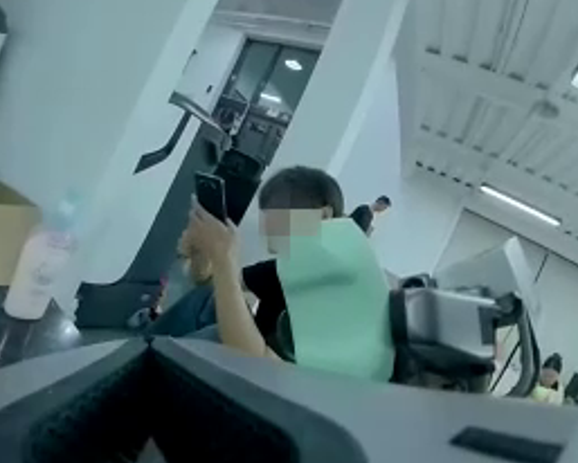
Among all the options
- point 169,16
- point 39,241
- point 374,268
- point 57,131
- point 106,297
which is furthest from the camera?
point 106,297

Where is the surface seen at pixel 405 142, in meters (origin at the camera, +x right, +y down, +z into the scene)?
(1.695, -1.193, 5.002)

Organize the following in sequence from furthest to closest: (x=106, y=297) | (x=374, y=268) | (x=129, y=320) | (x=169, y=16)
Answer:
(x=129, y=320), (x=106, y=297), (x=169, y=16), (x=374, y=268)

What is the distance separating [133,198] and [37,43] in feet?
2.372

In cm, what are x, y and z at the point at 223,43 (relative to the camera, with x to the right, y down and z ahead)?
(-109.3, -378.4, 622.7)

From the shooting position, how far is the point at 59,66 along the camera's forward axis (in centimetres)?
81.3

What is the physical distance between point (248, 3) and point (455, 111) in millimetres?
4328

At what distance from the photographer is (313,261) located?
0.159m

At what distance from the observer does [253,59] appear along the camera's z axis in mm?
6628

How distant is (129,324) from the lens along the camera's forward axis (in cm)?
141.9

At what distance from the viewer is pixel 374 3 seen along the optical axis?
1443 mm

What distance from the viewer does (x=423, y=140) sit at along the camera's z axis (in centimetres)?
500.1

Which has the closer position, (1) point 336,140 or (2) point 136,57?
(2) point 136,57

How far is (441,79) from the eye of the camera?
3.120 meters

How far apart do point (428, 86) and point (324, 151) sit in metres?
2.753

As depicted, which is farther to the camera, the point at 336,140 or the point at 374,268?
the point at 336,140

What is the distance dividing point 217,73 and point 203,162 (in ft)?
18.777

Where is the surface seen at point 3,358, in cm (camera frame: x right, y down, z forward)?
(-29.1, 15.8, 27.7)

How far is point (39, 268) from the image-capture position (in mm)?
340

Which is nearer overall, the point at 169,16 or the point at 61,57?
the point at 169,16

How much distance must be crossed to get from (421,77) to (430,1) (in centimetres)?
104.9

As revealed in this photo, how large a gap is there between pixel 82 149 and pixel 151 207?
529 millimetres

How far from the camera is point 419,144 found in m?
5.279
